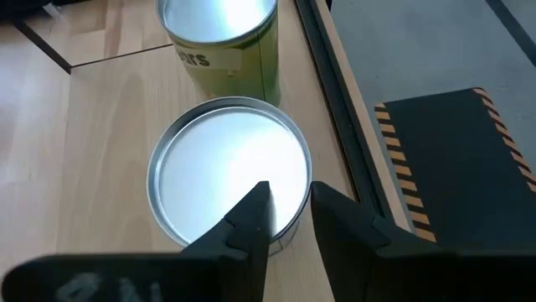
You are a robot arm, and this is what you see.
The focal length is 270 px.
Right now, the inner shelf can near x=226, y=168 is 3 cm from the gripper tips.
